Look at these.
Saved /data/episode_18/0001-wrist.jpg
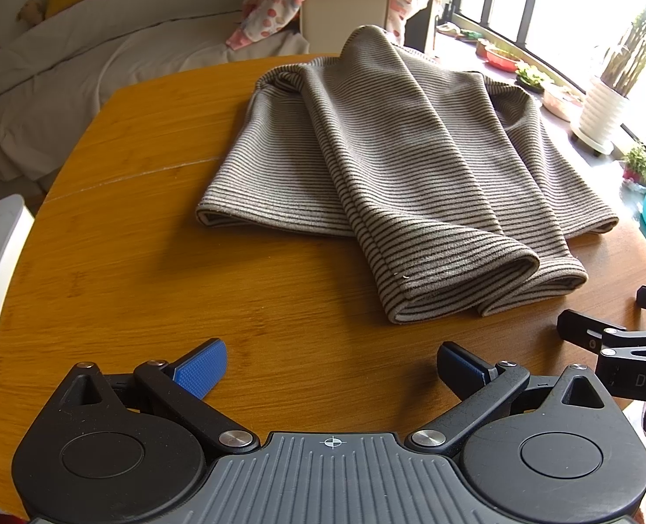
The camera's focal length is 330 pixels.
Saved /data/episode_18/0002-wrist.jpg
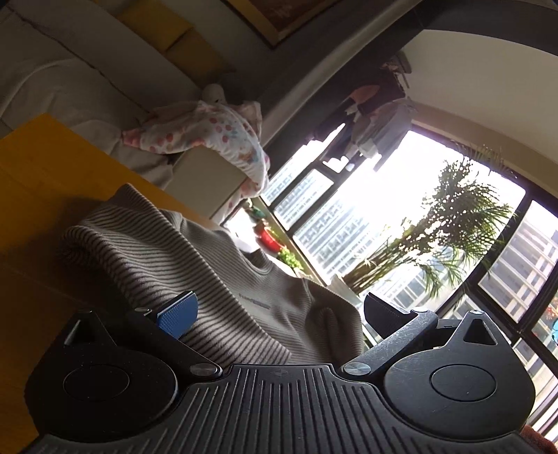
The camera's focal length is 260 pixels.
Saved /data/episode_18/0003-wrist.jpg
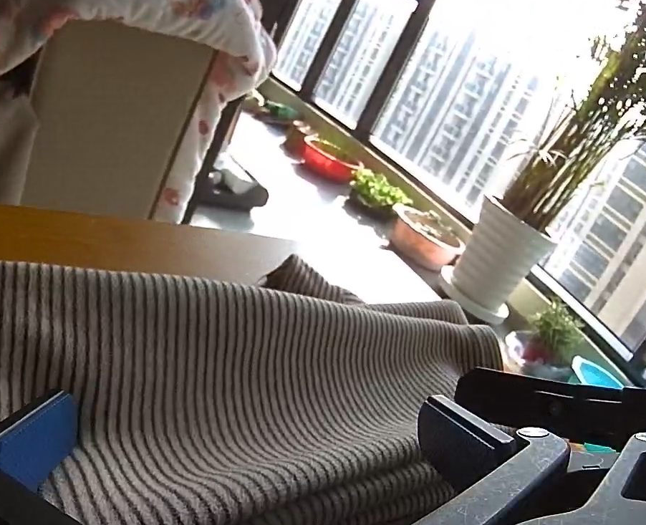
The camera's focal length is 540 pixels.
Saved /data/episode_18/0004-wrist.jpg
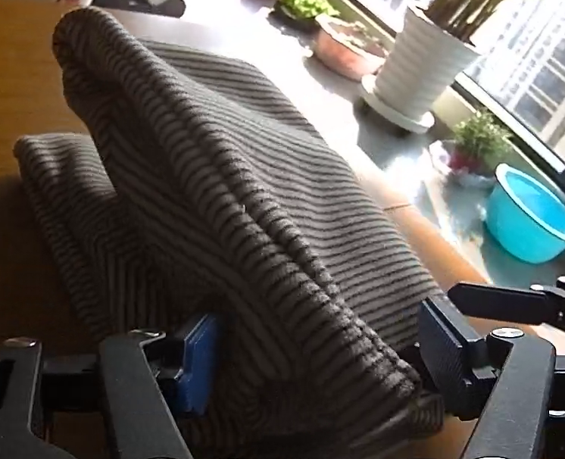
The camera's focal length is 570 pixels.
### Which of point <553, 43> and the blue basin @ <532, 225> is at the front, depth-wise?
It looks like the blue basin @ <532, 225> is nearer.

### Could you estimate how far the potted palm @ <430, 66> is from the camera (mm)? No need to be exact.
It's 1920 mm away.

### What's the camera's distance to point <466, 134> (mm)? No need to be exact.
Point <466, 134> sits about 1995 mm away.

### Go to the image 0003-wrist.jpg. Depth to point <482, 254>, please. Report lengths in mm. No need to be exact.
It's about 1932 mm away.

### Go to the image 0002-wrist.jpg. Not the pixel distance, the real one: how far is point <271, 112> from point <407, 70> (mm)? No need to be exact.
Roughly 1974 mm.

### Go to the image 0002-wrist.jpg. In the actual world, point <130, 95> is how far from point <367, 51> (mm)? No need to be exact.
Looks like 1415 mm.

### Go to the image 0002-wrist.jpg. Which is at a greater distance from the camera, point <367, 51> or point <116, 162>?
It would be point <367, 51>.

